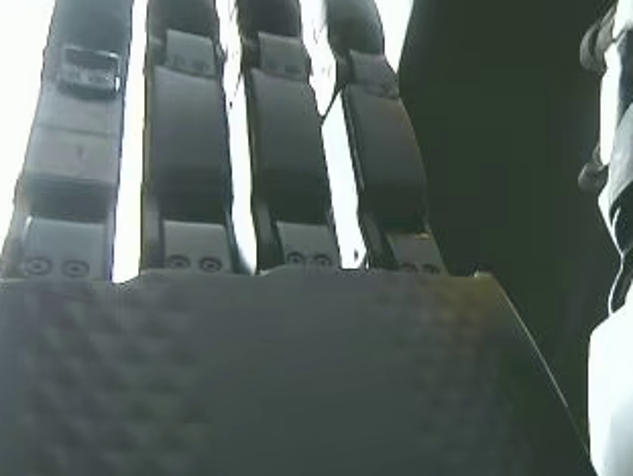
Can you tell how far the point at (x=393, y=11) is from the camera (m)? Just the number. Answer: 0.609
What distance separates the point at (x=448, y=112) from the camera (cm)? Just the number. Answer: 69.9
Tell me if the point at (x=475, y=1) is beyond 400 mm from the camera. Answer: yes
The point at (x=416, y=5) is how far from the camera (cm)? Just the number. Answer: 63.3
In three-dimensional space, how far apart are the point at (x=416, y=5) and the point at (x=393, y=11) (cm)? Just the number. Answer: 3.9
